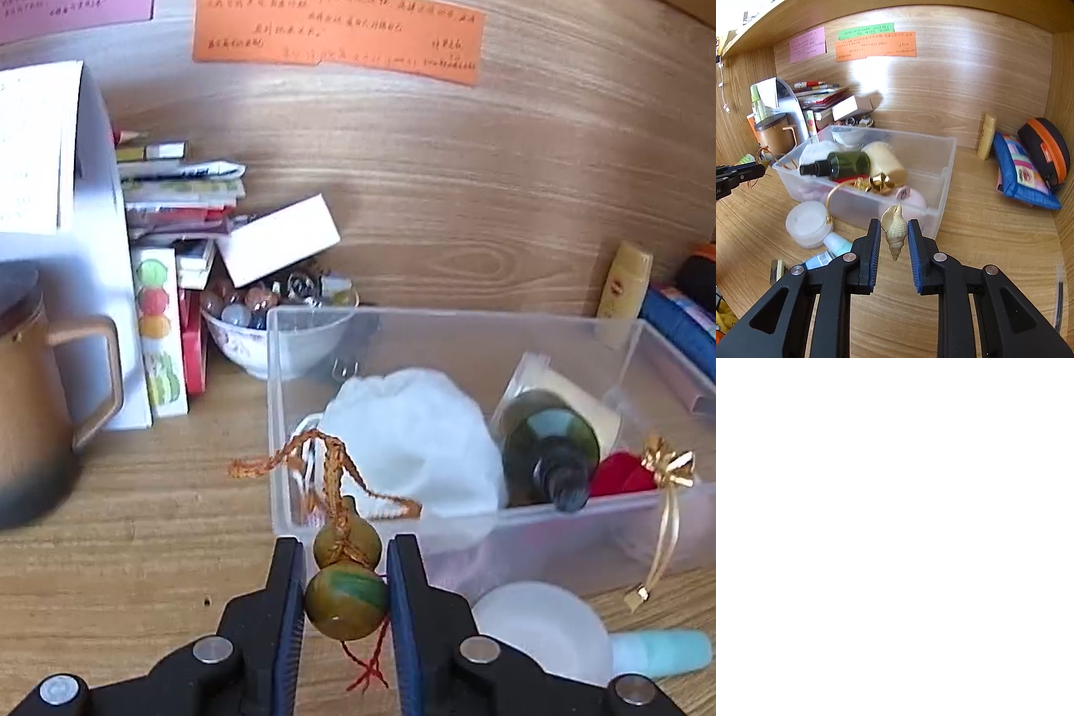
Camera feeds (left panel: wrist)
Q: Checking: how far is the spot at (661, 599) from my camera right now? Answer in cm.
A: 21.3 cm
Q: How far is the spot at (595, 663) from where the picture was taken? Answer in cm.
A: 15.5 cm
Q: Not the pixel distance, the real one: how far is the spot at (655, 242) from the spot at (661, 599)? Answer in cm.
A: 38.0 cm
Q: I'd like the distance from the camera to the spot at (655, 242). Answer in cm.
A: 46.0 cm
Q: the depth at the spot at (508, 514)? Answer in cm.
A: 16.1 cm
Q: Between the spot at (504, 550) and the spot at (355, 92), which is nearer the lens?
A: the spot at (504, 550)
